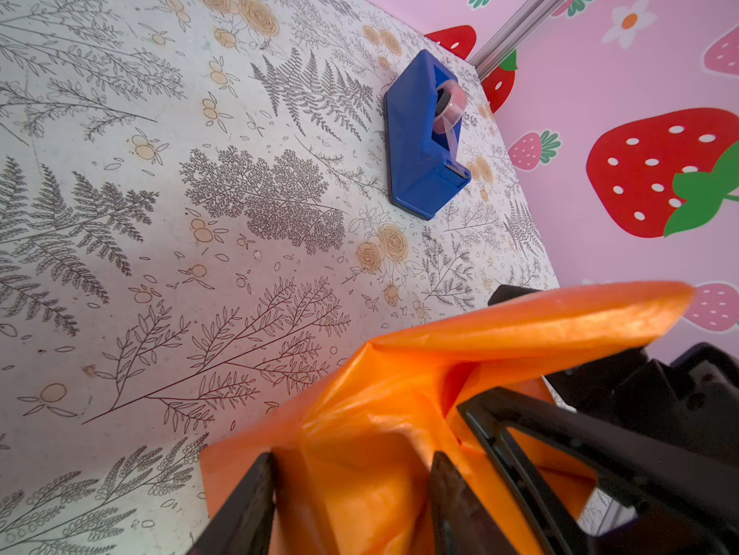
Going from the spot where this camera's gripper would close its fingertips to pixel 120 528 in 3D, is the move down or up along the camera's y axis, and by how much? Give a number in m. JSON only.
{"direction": "down", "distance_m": 0.055}

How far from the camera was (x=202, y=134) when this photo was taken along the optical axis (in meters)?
0.226

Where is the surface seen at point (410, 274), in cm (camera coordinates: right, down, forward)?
(4.0, -0.2, 32.1)

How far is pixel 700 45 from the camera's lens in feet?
1.552

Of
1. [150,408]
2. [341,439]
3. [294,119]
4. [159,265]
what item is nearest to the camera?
[341,439]

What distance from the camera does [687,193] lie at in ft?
1.597

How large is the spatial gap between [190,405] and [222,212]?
121 millimetres

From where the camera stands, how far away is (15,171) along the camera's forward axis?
0.501 feet

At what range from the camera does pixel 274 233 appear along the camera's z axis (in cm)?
23.7

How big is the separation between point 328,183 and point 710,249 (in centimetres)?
55.8

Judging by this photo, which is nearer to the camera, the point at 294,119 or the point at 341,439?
the point at 341,439

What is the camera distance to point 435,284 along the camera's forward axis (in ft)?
1.121

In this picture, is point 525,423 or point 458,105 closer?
point 525,423

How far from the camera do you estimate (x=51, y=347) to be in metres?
0.140

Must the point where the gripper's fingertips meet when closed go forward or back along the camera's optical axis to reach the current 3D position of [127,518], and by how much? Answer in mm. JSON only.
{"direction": "forward", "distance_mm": 45}

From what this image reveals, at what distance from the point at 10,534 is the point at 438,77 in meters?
0.452

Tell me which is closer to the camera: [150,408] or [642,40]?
[150,408]

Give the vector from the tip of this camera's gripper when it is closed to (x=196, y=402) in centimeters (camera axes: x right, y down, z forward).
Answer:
(-9.4, 1.2, 7.8)

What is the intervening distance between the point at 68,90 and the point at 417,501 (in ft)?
0.890

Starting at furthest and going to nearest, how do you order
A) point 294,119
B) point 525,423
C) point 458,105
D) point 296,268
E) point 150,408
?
point 458,105, point 294,119, point 296,268, point 150,408, point 525,423

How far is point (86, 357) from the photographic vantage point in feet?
0.480

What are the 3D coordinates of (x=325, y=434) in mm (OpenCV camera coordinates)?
(-12, 39, 80)

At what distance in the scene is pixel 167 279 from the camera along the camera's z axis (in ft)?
0.592

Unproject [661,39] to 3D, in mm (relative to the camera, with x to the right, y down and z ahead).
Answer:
(429, -327, 501)

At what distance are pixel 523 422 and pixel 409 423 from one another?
4.1 cm

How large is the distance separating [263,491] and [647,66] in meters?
0.718

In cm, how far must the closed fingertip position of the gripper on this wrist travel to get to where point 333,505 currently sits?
1.6
